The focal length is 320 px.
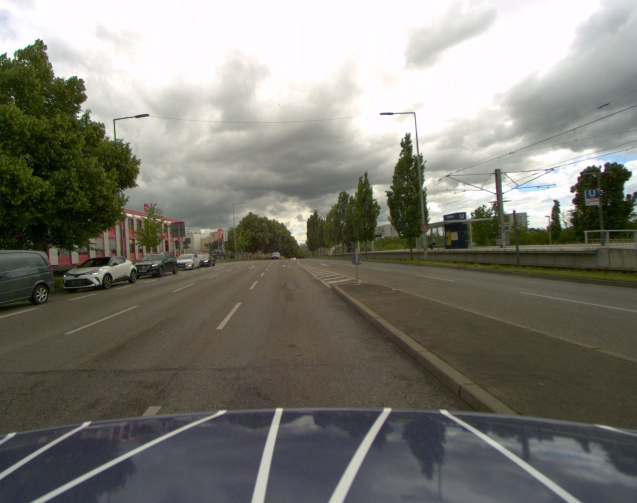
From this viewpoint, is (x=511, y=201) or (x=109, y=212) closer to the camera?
(x=109, y=212)

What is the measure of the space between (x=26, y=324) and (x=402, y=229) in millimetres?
24272

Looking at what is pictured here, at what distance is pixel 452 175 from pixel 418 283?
655 inches

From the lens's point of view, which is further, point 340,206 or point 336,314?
point 340,206

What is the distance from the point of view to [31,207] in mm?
12300

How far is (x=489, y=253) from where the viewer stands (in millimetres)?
26657

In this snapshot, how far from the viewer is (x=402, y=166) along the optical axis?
27.0m

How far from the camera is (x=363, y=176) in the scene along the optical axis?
124ft

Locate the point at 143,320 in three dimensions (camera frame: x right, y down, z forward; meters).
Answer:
(-4.31, 1.69, 7.37)

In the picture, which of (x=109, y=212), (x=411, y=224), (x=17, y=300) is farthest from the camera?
(x=411, y=224)

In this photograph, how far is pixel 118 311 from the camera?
28.6 ft

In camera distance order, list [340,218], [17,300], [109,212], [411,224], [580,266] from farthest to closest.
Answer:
1. [340,218]
2. [411,224]
3. [580,266]
4. [109,212]
5. [17,300]

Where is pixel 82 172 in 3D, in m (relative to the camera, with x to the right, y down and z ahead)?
(-10.76, -3.61, 13.30)

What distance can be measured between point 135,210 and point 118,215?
28030 millimetres

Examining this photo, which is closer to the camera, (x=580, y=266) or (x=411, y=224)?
(x=580, y=266)

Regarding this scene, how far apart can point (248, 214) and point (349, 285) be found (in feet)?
214

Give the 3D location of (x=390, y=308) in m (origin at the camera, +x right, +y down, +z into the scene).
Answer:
(1.62, 1.33, 7.77)

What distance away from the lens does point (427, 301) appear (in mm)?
9575

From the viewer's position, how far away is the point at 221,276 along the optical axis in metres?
19.3

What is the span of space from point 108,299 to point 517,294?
13.6 meters

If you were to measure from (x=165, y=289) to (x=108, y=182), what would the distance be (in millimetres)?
5879

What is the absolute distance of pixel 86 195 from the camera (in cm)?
1353

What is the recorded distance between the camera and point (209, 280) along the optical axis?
1700cm
